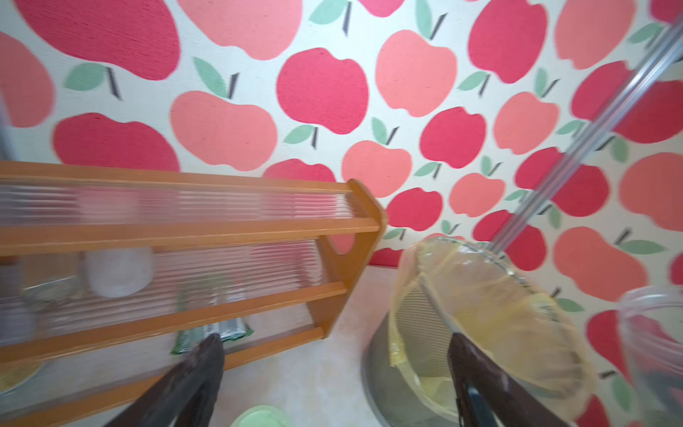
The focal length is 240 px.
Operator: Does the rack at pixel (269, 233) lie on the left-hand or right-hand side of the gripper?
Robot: left
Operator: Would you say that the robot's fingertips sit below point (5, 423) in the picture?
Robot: no
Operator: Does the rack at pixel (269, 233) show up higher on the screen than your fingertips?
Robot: yes
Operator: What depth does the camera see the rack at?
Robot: 9.9 inches
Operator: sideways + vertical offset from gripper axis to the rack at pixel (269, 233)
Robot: 2.8 inches left / 1.8 inches down
